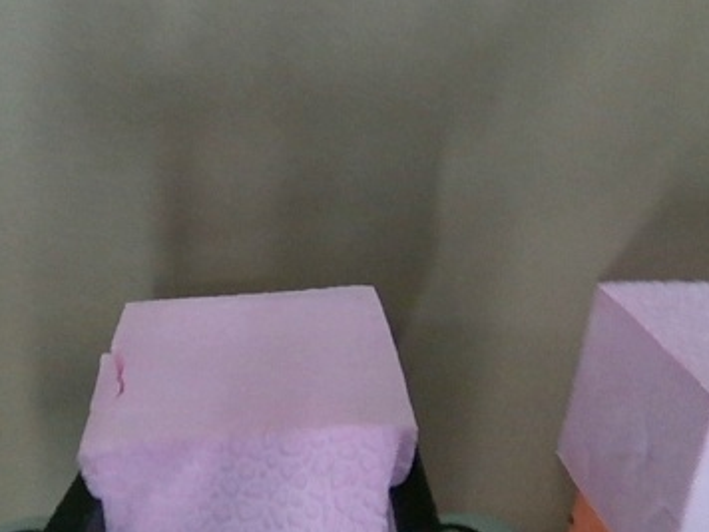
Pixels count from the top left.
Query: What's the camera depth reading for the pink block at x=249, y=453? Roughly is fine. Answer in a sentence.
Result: The distance from the camera to the pink block at x=249, y=453 comes out to 131 mm.
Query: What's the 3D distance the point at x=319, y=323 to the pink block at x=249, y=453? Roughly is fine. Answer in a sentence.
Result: The estimated distance from the pink block at x=249, y=453 to the point at x=319, y=323 is 41 mm.
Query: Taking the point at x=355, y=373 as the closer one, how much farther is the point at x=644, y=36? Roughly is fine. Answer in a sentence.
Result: The camera's distance to the point at x=644, y=36 is greater than its distance to the point at x=355, y=373 by 60 mm.
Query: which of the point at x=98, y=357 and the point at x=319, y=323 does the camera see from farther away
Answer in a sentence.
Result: Between the point at x=98, y=357 and the point at x=319, y=323, the one lying at greater depth is the point at x=98, y=357.
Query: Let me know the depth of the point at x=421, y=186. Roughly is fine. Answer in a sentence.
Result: From the lens, the point at x=421, y=186 is about 213 mm away.
